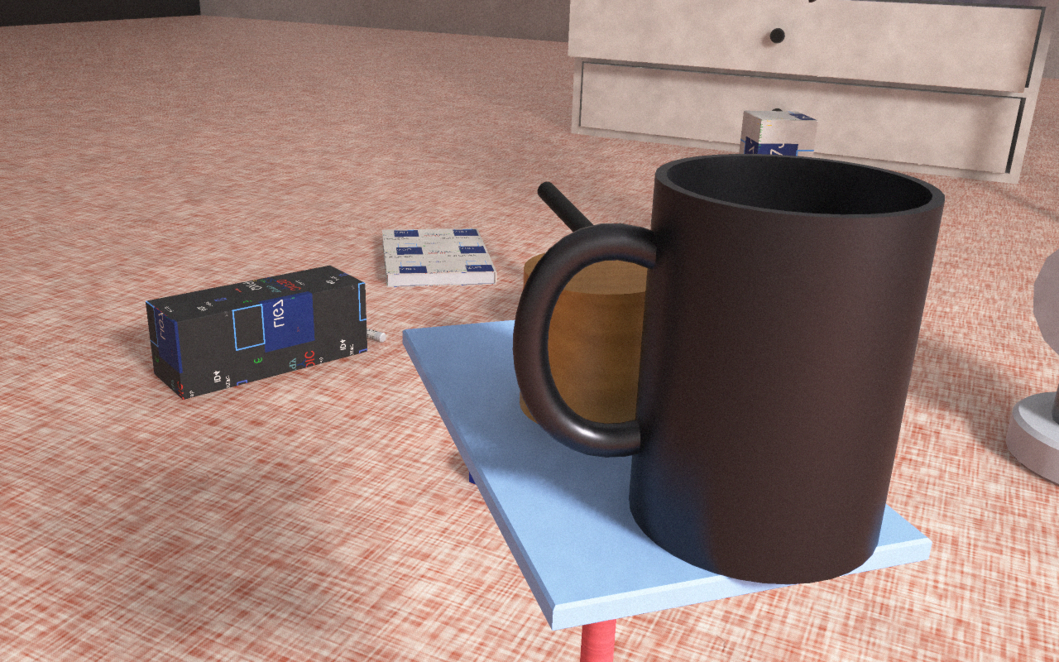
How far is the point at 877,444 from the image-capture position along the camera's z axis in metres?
0.25

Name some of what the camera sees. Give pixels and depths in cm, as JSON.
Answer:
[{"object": "box", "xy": [256, 329], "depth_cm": 87.6}]

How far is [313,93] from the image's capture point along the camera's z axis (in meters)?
2.62

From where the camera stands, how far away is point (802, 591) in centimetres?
62.2

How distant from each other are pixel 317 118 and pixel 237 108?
241 millimetres

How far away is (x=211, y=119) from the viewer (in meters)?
2.18

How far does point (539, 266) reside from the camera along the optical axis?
0.841ft

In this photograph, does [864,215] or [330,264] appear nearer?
[864,215]

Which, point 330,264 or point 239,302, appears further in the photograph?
point 330,264

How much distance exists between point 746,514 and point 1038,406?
2.217ft

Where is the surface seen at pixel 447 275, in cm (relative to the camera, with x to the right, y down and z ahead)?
(-9.9, -6.6, 115.9)

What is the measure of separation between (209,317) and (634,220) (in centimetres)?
78.8

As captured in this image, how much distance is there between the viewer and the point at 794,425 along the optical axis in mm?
239

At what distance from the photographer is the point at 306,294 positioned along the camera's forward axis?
2.954 feet

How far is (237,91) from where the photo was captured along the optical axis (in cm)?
260.5

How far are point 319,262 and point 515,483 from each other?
3.199 feet

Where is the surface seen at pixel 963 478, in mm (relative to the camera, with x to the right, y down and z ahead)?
(346, 118, 765)

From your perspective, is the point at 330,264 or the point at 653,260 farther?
the point at 330,264
